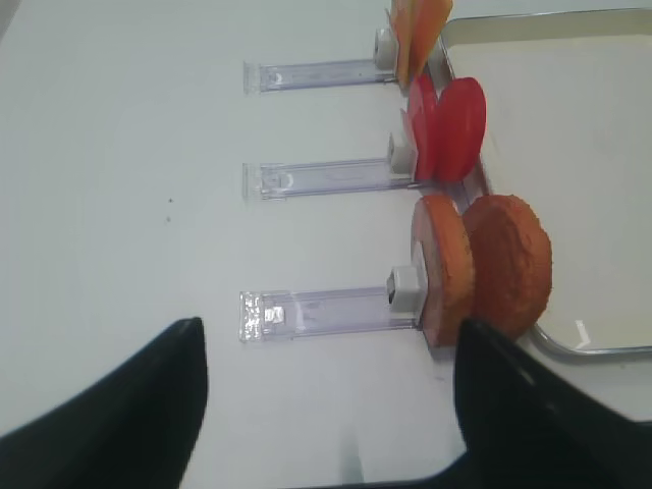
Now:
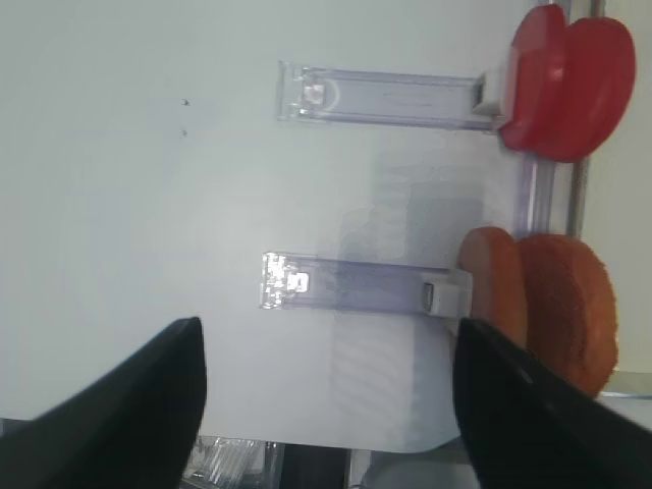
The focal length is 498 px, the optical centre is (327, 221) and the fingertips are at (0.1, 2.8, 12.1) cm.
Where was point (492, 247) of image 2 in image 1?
[432, 209]
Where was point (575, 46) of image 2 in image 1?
[444, 100]
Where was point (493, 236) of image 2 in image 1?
[432, 202]
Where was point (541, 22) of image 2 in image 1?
[418, 91]
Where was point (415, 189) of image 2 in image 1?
[364, 234]
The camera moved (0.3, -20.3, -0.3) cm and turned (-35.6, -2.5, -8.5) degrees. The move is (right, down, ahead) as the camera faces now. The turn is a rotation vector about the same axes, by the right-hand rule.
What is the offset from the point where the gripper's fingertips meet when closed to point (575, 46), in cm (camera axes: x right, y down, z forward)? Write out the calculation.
In image 1: (444, 100)
Lens distortion: small
With the camera's turn undone = (444, 100) rotated by (35.6, 2.5, 8.5) degrees = (585, -325)
Disparity in y = -325 − 46 = -371 px
Pixels from centre = -325 − 221 = -546 px
Depth = (focal length × move down − pixels from centre × move ahead) ÷ disparity = (498 × (-20.3) − (-546) × (-0.3)) ÷ (-371) = (-10109.4 − 163.8) ÷ (-371) = -10273.2 ÷ (-371) = 27.7 cm
Right of the camera ≈ 13.7 cm
Down from the camera ≈ -9.7 cm
Offset = (right, down, depth) − fingertips = (13.7, -9.7, 27.7) − (0.1, 2.8, 12.1) = (13.6, -12.5, 15.6) cm
Between the fingers? no
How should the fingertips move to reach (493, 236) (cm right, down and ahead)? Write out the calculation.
In image 1: (432, 202)
Lens distortion: small
With the camera's turn undone = (432, 202) rotated by (35.6, 2.5, 8.5) degrees = (515, -141)
Disparity in y = -141 − 236 = -377 px
Pixels from centre = -141 − 221 = -362 px
Depth = (focal length × move down − pixels from centre × move ahead) ÷ disparity = (498 × (-20.3) − (-362) × (-0.3)) ÷ (-377) = (-10109.4 − 108.6) ÷ (-377) = -10218 ÷ (-377) = 27.1 cm
Right of the camera = (x − centre x) × depth ÷ focal length = (493 − 327) × 27.1 ÷ 498 = 9.0 cm
Down from the camera = (y − centre y) × depth ÷ focal length = (236 − 221) × 27.1 ÷ 498 = 0.8 cm
Offset = (right, down, depth) − fingertips = (9.0, 0.8, 27.1) − (0.1, 2.8, 12.1) = (8.9, -2.0, 15.0) cm
Between the fingers? no
